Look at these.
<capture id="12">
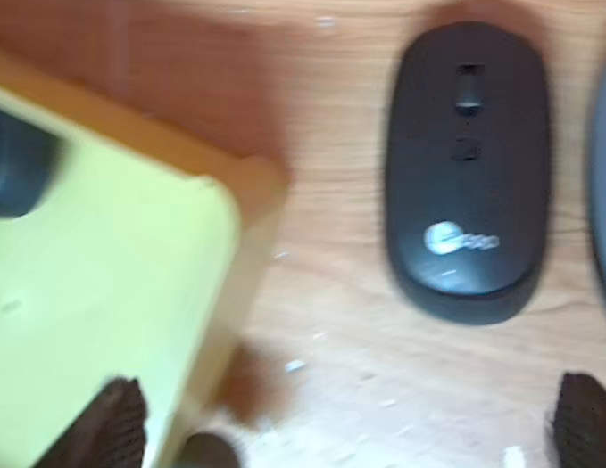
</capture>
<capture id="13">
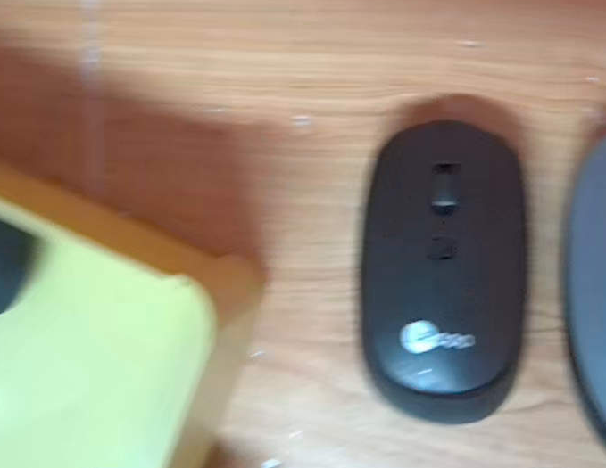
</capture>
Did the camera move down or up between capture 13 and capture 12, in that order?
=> down
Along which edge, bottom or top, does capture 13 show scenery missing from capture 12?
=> top
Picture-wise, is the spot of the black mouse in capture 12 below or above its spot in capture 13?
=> above
